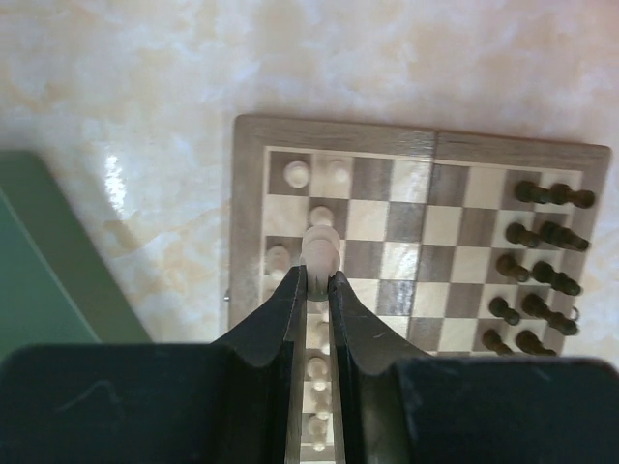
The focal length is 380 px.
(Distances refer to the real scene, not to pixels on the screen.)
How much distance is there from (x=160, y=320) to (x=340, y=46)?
259mm

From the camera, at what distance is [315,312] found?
29.8 centimetres

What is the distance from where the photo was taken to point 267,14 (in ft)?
0.869

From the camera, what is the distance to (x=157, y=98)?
27.2cm

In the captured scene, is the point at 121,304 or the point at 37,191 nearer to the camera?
the point at 37,191

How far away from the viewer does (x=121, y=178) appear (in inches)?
11.14

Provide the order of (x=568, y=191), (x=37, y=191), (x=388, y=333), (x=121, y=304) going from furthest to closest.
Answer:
(x=121, y=304) > (x=568, y=191) > (x=37, y=191) > (x=388, y=333)

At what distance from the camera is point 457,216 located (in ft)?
0.942

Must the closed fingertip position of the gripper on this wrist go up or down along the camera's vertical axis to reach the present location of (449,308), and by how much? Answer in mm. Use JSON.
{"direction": "down", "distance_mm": 43}

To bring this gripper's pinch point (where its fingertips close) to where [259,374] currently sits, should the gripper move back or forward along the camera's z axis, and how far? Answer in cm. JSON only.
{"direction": "back", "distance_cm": 10.5}

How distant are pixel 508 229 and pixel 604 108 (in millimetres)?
130

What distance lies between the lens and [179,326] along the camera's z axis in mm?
316

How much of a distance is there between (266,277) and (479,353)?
0.191 metres

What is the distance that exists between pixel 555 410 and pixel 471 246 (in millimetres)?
283

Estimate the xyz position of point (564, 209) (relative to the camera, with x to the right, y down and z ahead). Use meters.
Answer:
(0.197, -0.018, 0.295)

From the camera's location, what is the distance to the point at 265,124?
260mm

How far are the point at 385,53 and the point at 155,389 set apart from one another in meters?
0.294

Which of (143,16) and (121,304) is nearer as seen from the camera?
(143,16)

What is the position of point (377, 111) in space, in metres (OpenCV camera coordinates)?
(0.048, -0.092, 0.288)

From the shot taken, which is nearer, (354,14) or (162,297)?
(354,14)

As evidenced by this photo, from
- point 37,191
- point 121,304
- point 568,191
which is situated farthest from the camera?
point 121,304

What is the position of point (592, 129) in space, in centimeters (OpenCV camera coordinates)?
(22.8, -8.5, 30.7)

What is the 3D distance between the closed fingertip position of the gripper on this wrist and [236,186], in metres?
0.142

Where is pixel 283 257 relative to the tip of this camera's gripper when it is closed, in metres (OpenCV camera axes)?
(-0.024, -0.001, 0.131)

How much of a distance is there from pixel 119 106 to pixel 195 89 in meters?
0.057

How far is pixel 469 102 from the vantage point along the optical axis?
0.960 ft

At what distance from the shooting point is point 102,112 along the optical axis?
0.888 feet
